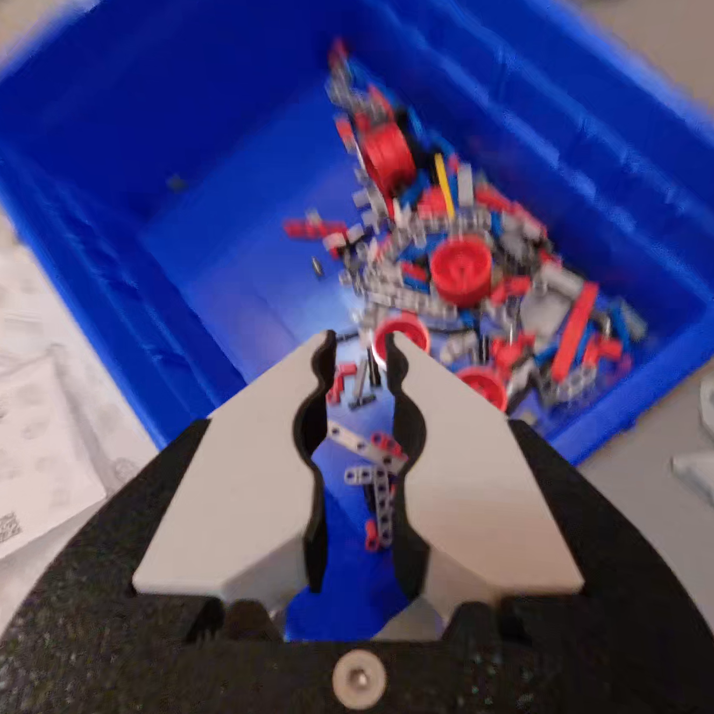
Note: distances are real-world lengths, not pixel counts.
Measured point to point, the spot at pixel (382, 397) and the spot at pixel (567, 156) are 14.5 cm apart.
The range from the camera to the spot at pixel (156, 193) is 29.1 cm.
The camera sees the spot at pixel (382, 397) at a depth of 24.3 cm.
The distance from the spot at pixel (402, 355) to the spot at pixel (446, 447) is 3.9 cm.
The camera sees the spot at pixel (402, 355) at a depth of 12.1 cm.
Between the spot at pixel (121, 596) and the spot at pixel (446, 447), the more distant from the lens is the spot at pixel (446, 447).
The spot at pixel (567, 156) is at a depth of 19.8 cm.
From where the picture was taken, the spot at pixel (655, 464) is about 21.6 cm away.
